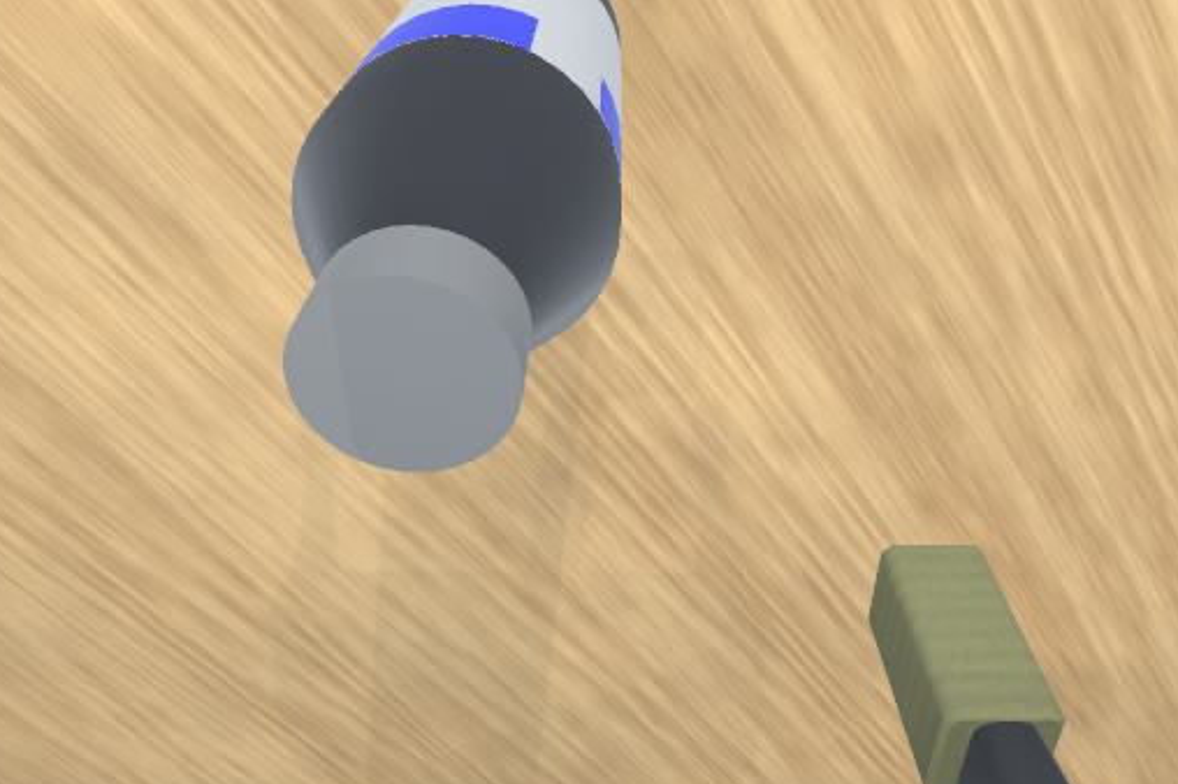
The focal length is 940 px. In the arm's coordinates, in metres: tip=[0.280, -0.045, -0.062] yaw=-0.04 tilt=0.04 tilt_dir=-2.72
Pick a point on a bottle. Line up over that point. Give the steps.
Bottle: at (457, 207)
Going straight down, the gripper lands at: (435, 428)
Gap right in the picture ≈ 0.001 m
Gap up in the picture ≈ 0.021 m
Picture right, in the arm's axes = (cos(yaw), sin(yaw)) = (cos(-0.04), sin(-0.04)) = (0.999, -0.040)
Picture up, in the arm's axes = (-sin(yaw), cos(yaw)) = (0.040, 0.999)
Move = gap right · picture right + gap up · picture up = 0.001 · (0.999, -0.040) + 0.021 · (0.040, 0.999) = (0.002, 0.021) m
New position = tip + move = (0.280, -0.045) + (0.002, 0.021) = (0.282, -0.024) m
Length of the move = √(0.002² + 0.021²) = 0.021 m
Lined up before the move (within 0.02 m)? 0.021 ≥ 0.02, so no
